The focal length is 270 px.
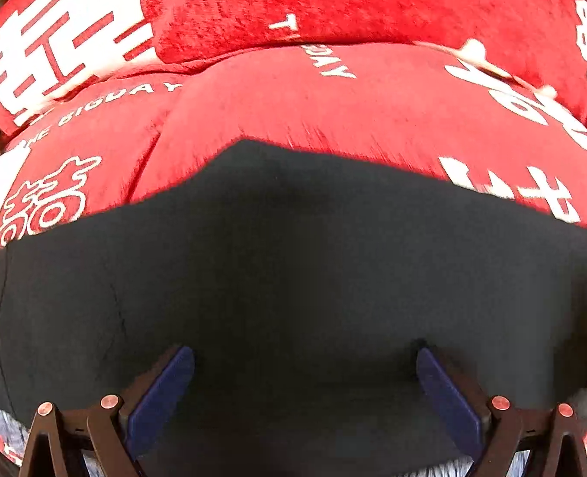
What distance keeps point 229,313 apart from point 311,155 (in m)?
0.083

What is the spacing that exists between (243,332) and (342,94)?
204mm

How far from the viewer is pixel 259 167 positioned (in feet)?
0.421

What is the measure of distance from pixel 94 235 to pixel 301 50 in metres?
0.303

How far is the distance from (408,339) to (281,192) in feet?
0.291

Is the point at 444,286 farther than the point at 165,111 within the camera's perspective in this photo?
No

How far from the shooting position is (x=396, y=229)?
0.120 meters

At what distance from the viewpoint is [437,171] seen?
15.7 centimetres

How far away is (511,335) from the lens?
0.317 ft

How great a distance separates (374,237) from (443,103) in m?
0.191

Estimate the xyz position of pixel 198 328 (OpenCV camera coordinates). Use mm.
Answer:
(-42, 39, 108)

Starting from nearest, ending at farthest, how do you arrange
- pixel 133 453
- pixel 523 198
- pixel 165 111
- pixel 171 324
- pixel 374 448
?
pixel 133 453 < pixel 374 448 < pixel 171 324 < pixel 523 198 < pixel 165 111

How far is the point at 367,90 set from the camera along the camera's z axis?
21.1cm

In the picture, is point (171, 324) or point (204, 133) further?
point (204, 133)

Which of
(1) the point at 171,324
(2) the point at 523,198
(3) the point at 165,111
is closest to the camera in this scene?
(1) the point at 171,324

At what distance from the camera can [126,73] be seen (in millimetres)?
289

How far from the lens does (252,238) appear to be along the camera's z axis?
121mm

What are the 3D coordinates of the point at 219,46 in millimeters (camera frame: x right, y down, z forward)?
(-100, -262, 283)

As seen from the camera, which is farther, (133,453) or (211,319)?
(211,319)

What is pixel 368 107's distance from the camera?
194mm

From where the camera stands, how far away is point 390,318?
0.105 m

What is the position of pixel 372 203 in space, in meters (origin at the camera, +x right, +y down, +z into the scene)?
(0.038, -0.017, 0.125)

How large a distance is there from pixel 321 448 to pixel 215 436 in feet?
0.149
